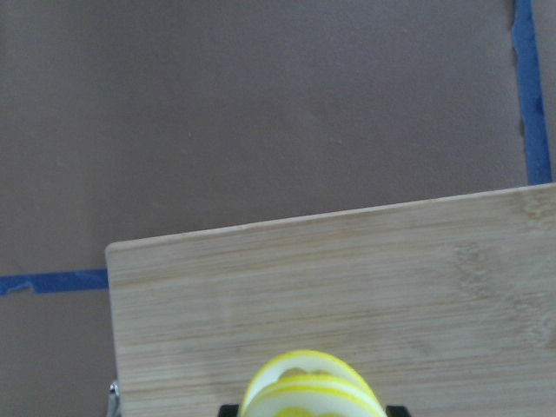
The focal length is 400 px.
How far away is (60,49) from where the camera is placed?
0.683 feet

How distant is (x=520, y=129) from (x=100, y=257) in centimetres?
20.8

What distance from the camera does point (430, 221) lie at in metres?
0.171

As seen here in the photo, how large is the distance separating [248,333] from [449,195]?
0.359 ft

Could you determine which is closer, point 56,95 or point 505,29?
point 505,29

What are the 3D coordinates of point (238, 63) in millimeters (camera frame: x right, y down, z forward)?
(-20, -70, 197)

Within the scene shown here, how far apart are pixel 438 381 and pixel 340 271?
6.1 centimetres

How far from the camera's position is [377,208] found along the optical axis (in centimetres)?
17.4

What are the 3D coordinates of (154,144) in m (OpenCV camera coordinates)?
(-0.062, -0.031, 0.200)

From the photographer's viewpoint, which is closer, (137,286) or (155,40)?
(137,286)

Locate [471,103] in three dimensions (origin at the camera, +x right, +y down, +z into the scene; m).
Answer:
(0.088, -0.047, 0.184)

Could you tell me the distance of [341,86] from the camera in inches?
7.53

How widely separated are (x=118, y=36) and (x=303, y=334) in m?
0.173

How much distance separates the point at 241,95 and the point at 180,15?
5.3cm

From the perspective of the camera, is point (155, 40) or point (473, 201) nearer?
point (473, 201)

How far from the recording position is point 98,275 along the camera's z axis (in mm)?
199

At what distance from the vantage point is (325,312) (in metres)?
0.173

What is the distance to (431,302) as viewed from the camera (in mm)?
169

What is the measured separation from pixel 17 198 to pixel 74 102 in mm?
57

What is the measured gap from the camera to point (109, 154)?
20.2 cm

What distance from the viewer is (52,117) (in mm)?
206
